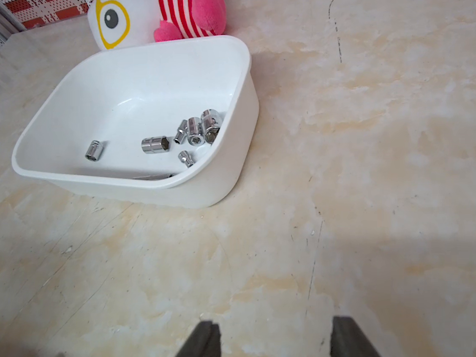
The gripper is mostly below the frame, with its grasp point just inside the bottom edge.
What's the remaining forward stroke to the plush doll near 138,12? 35.6 cm
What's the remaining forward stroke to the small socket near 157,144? 23.6 cm
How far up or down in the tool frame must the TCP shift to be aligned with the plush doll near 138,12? 10.5 cm up
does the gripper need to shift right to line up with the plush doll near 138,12 Nope
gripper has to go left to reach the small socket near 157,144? Yep
